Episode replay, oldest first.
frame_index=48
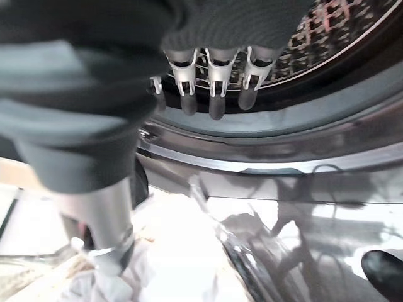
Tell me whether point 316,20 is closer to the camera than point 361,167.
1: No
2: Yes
1
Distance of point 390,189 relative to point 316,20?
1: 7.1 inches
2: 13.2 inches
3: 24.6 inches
2
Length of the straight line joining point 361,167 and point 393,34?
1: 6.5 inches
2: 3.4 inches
1
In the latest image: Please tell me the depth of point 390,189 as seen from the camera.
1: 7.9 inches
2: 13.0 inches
2
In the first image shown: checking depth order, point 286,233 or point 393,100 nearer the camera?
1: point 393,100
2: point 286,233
1
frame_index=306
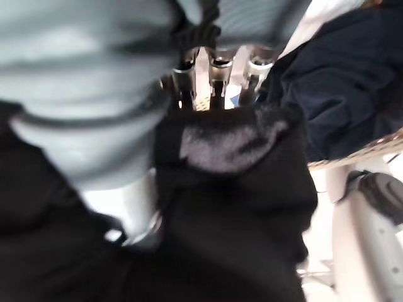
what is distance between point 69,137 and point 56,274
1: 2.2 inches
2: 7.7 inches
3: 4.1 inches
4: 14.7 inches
1
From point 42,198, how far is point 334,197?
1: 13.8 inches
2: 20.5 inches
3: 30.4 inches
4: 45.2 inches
1
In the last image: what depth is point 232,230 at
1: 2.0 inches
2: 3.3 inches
2
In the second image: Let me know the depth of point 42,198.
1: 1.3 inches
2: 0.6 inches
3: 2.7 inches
3
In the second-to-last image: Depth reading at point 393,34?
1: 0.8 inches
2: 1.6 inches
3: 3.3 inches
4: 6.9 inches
4
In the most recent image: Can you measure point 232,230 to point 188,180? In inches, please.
1.2 inches
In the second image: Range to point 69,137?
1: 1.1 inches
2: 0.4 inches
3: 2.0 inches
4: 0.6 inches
3
